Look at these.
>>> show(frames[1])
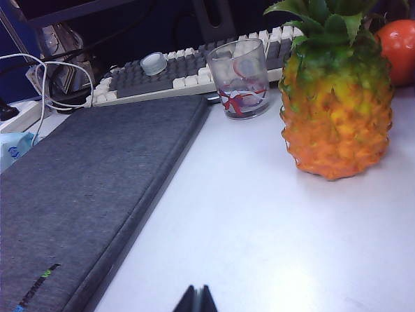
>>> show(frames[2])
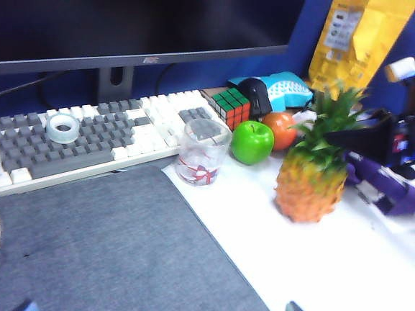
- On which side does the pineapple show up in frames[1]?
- right
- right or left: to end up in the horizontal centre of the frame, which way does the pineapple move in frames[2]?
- left
